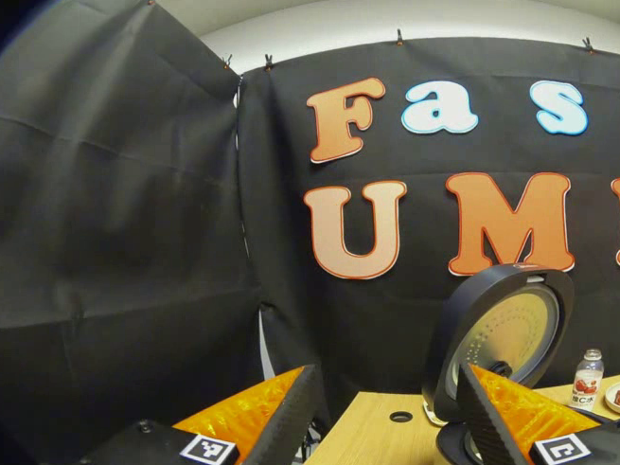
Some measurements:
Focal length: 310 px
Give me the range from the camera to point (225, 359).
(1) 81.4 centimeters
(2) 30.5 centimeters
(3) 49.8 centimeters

1

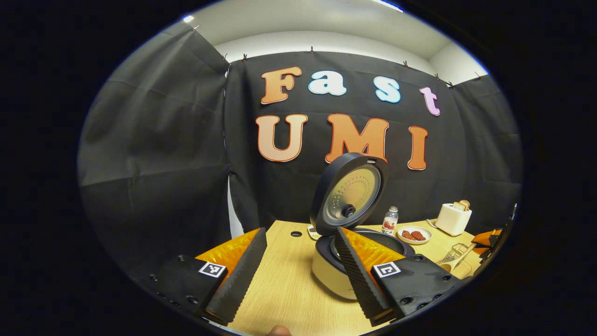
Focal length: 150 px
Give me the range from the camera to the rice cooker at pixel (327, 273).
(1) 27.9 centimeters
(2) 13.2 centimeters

1

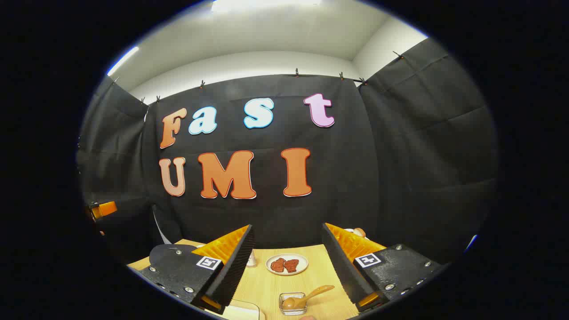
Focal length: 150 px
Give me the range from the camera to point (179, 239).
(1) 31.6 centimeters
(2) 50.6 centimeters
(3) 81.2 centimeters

3

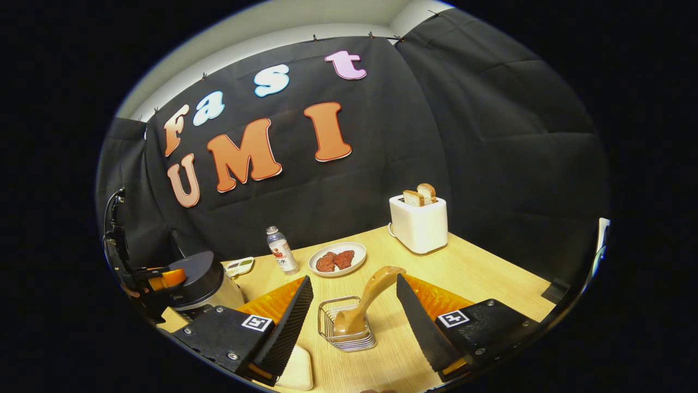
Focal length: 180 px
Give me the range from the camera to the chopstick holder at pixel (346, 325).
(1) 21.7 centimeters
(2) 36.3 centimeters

1

